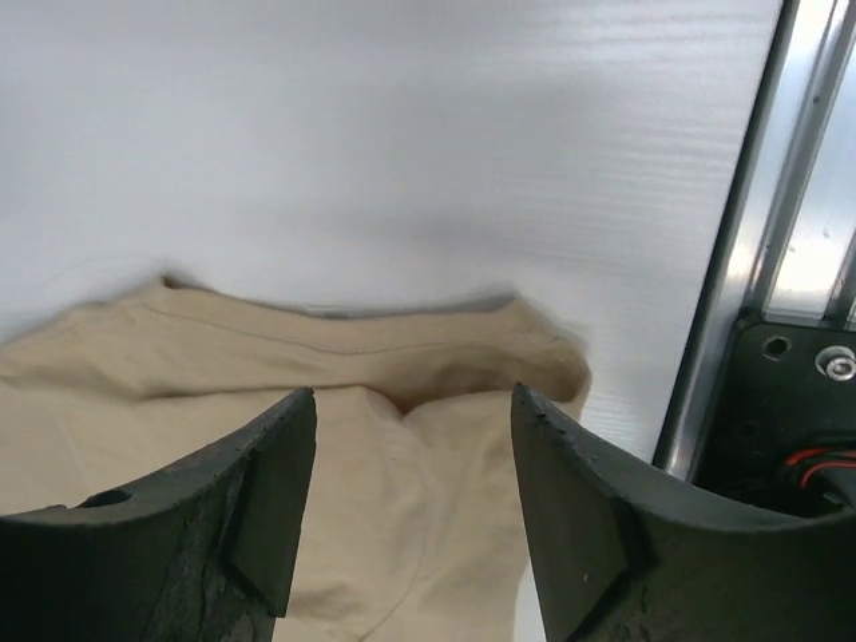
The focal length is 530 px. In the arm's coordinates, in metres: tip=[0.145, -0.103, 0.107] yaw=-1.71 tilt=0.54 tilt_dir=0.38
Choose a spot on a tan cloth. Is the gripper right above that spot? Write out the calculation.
Tan cloth: pixel (411, 555)
Going straight down, the gripper lands at: (478, 288)
Error right in the picture ≈ -0.032 m
Error up in the picture ≈ -0.175 m
Picture right, in the arm's axes = (cos(yaw), sin(yaw)) = (cos(-1.71), sin(-1.71)) = (-0.139, -0.990)
Picture up, in the arm's axes = (-sin(yaw), cos(yaw)) = (0.990, -0.139)
Move = error right × picture right + error up × picture up = -0.032 × (-0.139, -0.990) + (-0.175) × (0.990, -0.139) = (-0.169, 0.056) m
Goal = tip + move = (0.145, -0.103) + (-0.169, 0.056) = (-0.024, -0.047) m
Length of the move = √((-0.169)² + 0.056²) = 0.178 m
Lined up (within 0.02 m)? 0.178 ≥ 0.02, so no
